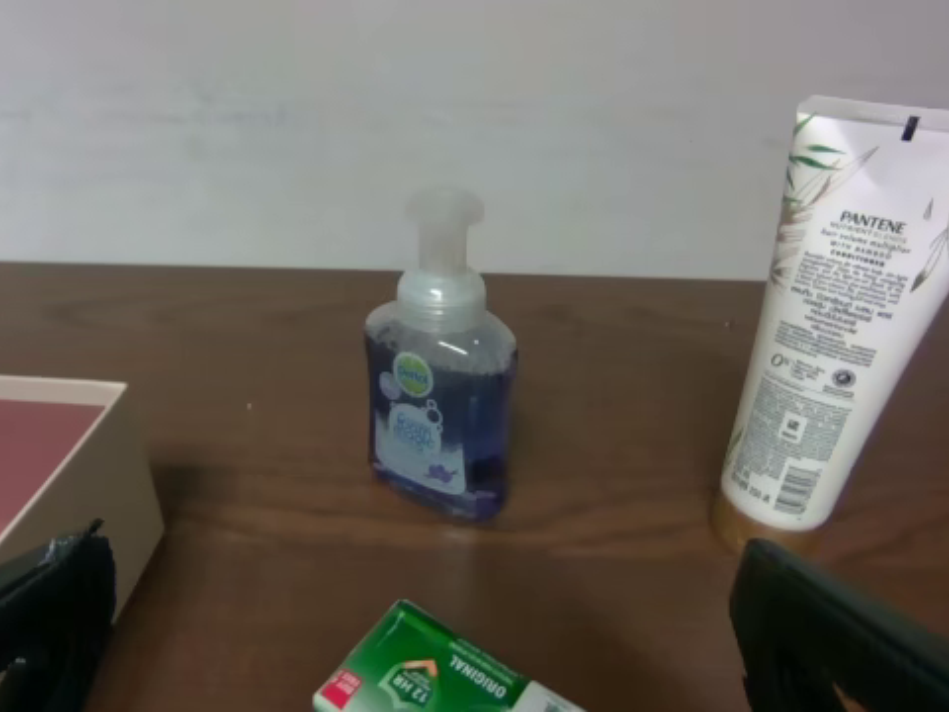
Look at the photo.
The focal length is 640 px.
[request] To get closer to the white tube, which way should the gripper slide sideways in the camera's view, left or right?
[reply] right
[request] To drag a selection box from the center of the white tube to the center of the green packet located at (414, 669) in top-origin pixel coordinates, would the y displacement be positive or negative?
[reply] positive
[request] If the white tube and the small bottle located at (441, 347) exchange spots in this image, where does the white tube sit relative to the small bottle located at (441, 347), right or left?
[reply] left
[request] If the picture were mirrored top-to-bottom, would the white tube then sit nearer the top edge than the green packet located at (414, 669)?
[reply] no
